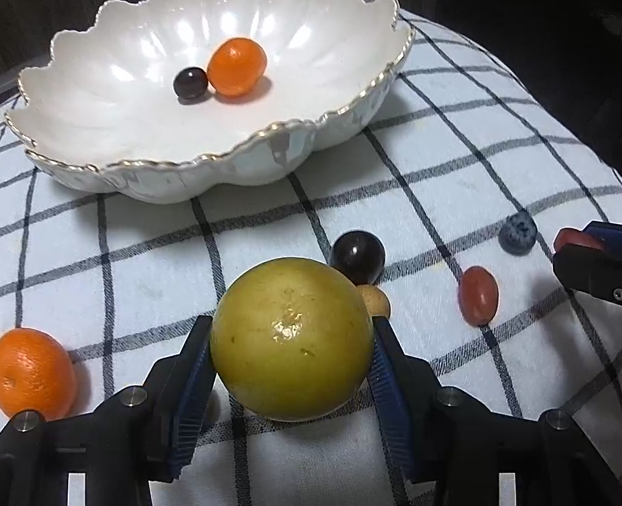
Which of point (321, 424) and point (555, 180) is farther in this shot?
point (555, 180)

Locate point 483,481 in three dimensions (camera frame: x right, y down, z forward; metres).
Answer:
(0.031, 0.040, 0.052)

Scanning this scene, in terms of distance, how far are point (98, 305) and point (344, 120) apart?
156 millimetres

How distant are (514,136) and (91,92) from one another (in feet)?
1.079

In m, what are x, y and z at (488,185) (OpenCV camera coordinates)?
(0.109, -0.040, 0.211)

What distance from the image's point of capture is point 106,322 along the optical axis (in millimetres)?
168

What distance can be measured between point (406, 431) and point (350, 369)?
0.026 meters

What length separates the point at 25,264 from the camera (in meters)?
0.183

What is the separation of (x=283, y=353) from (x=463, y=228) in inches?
5.72

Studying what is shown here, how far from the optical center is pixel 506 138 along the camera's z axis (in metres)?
0.233

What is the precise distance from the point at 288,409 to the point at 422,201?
0.153 metres

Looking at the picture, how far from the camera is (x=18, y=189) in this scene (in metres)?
0.217

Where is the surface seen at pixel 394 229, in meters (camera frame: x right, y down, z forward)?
(0.044, -0.012, 0.198)

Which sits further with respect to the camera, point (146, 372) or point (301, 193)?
point (301, 193)

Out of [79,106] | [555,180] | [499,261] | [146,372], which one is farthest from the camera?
[79,106]

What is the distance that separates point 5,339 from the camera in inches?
4.88

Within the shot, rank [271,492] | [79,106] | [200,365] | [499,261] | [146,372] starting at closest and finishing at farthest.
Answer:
[200,365]
[271,492]
[146,372]
[499,261]
[79,106]

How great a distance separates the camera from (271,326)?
9.1 centimetres

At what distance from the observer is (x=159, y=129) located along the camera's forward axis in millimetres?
240

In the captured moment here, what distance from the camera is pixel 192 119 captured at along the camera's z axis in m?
0.245

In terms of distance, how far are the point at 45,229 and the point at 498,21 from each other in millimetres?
708

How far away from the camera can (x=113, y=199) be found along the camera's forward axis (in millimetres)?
211

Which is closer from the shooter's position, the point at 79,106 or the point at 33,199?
the point at 33,199
